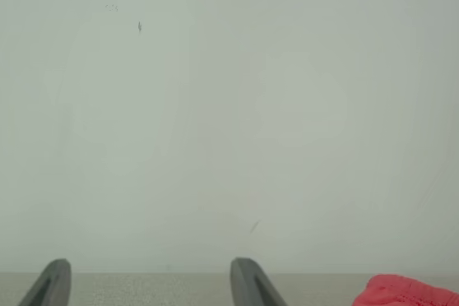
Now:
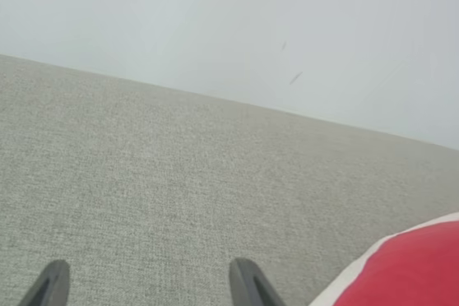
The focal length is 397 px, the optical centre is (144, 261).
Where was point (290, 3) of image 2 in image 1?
[232, 170]
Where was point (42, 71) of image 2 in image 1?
[1, 298]
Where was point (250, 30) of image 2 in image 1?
[199, 197]
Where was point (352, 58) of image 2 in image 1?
[300, 204]
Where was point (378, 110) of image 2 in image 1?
[337, 242]
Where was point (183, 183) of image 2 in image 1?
out of view
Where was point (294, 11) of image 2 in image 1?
[236, 175]
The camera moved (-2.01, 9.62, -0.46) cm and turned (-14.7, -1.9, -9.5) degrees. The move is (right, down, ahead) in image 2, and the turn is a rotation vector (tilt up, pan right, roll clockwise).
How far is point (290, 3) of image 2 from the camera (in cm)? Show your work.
In image 1: (232, 170)
Lens distortion: too large to triangulate
Depth ≈ 49.3 cm
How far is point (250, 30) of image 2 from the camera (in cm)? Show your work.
In image 1: (199, 197)
Lens distortion: too large to triangulate
Depth ≈ 51.3 cm
